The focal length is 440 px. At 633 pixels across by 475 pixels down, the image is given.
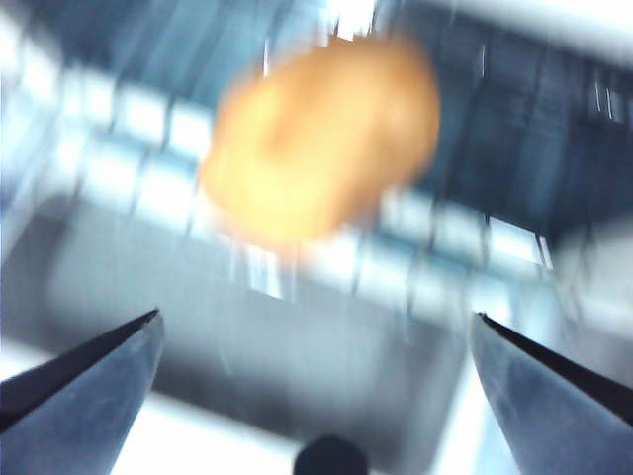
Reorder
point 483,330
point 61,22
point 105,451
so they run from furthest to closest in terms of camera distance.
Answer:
point 61,22, point 483,330, point 105,451

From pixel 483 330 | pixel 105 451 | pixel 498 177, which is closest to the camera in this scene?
pixel 105 451

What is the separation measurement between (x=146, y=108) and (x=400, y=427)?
210 millimetres

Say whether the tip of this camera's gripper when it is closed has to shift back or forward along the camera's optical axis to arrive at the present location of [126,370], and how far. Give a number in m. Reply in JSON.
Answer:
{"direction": "back", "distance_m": 0.048}

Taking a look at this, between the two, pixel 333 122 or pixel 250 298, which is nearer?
pixel 333 122

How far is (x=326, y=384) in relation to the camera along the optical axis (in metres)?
0.242

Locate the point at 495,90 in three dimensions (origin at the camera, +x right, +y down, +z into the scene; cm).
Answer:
(9.2, -7.9, 24.2)

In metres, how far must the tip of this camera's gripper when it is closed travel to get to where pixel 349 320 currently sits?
0.119

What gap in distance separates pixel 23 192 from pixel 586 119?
0.313m

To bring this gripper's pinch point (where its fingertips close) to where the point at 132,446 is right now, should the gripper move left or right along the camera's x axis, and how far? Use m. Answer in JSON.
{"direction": "left", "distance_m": 0.033}

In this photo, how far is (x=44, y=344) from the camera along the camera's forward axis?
0.234m

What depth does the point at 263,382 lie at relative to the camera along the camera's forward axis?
0.240 metres

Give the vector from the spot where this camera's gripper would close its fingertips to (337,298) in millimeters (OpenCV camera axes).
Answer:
(8, 9, 118)

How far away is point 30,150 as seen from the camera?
256 millimetres

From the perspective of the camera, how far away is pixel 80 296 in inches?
9.46

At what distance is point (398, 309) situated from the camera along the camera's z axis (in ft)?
0.831

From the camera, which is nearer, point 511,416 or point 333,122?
point 511,416

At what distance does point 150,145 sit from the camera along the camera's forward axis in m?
0.230

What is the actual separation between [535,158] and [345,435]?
7.04 inches

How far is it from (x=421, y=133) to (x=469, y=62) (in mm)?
134

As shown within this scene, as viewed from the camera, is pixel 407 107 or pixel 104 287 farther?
pixel 104 287

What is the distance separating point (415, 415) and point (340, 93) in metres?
0.186

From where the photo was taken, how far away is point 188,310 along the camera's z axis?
24.4cm

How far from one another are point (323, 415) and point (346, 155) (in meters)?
0.164

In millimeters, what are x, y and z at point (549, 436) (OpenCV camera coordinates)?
(35, 32, 70)

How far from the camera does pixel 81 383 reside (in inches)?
2.72

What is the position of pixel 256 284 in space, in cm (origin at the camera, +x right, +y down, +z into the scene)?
(-3.8, 2.7, 24.9)
